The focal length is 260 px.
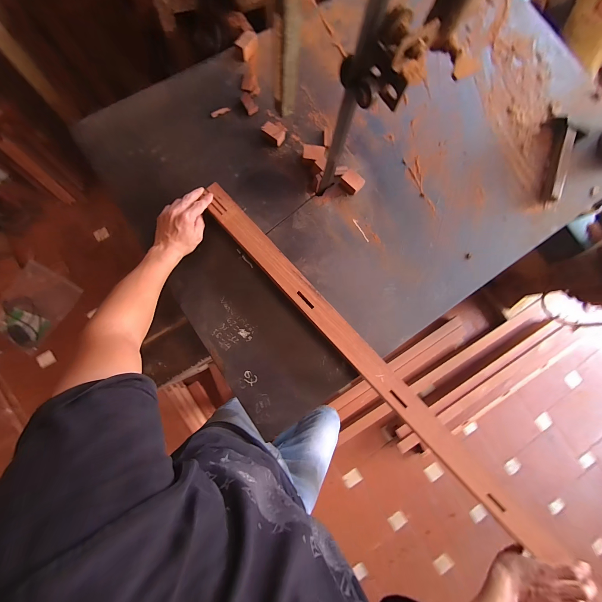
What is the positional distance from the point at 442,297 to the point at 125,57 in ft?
5.612

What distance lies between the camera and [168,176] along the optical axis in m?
0.606

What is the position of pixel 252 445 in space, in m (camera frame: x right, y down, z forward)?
(-0.106, 0.313, 0.561)

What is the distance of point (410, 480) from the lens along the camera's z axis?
1366mm

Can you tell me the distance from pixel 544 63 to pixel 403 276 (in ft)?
2.399

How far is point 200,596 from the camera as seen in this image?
14.7cm

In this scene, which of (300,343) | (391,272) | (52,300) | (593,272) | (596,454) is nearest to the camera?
(300,343)

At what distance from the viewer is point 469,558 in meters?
1.237

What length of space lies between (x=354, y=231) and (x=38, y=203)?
1662 millimetres

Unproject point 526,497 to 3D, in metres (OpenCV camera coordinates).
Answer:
(1.216, 1.063, 1.397)

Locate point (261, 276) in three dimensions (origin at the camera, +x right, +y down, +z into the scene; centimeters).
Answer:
(-9.1, -5.7, 60.0)

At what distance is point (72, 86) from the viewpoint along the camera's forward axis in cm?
112.0

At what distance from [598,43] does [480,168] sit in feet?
5.866

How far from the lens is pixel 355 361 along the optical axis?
0.542m

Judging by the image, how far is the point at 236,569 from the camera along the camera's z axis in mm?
170

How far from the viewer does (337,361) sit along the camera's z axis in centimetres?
58.7

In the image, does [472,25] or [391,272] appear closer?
[391,272]

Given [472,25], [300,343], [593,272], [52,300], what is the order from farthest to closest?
[52,300] > [593,272] > [472,25] > [300,343]

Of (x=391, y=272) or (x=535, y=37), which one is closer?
(x=391, y=272)

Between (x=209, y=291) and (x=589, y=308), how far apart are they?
203.8cm

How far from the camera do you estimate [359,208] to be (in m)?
0.640

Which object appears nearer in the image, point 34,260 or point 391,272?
point 391,272

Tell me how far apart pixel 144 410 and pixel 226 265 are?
413 mm
